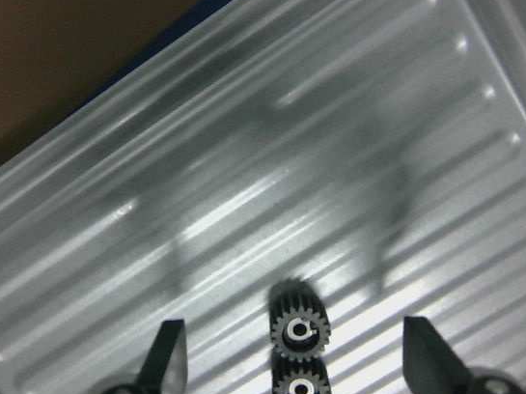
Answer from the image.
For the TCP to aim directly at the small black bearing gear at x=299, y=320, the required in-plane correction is three millimetres right and five millimetres up.
